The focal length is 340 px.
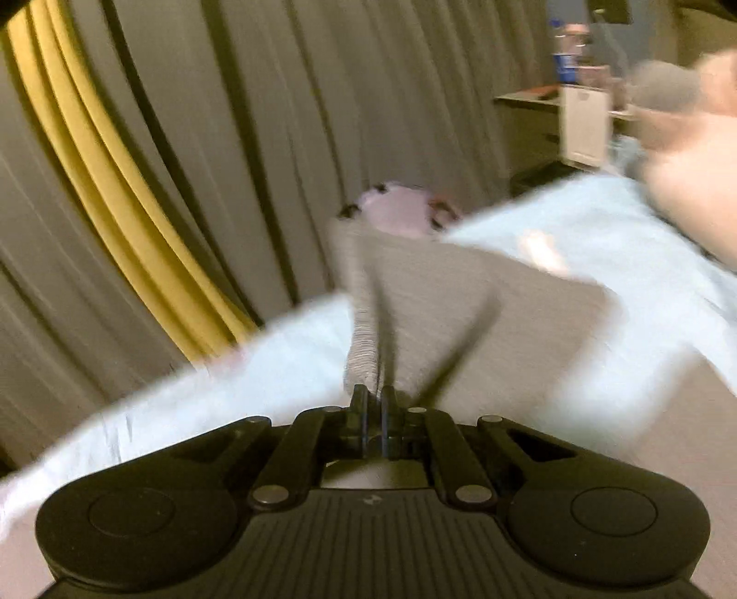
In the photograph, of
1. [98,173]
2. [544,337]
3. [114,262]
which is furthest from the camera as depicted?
[114,262]

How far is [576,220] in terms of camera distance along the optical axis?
28.3 centimetres

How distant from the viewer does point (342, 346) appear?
280 millimetres

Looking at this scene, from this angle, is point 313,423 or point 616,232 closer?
point 313,423

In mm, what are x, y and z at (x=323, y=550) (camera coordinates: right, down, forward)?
(-8, 35, 43)

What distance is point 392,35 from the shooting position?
653mm

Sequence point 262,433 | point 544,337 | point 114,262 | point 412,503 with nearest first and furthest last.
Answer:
1. point 412,503
2. point 262,433
3. point 544,337
4. point 114,262

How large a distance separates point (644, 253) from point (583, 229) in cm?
6.5

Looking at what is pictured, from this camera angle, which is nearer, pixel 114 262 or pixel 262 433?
pixel 262 433

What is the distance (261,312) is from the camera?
3.353 ft

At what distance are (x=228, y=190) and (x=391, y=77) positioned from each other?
20.13 inches

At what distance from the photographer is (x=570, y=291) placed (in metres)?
0.20

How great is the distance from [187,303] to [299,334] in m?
0.69

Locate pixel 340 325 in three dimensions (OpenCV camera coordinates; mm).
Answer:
(-29, 9, 302)

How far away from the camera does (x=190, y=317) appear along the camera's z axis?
2.853 ft

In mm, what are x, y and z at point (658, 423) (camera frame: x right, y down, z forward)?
(156, 59, 134)

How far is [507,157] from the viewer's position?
930 mm

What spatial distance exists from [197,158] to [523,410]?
0.87 m

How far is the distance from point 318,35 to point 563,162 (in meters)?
0.69

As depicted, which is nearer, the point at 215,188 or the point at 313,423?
the point at 313,423

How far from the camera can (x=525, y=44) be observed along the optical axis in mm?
699

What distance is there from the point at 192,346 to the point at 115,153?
59.2cm

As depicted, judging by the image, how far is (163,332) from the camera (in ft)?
2.85
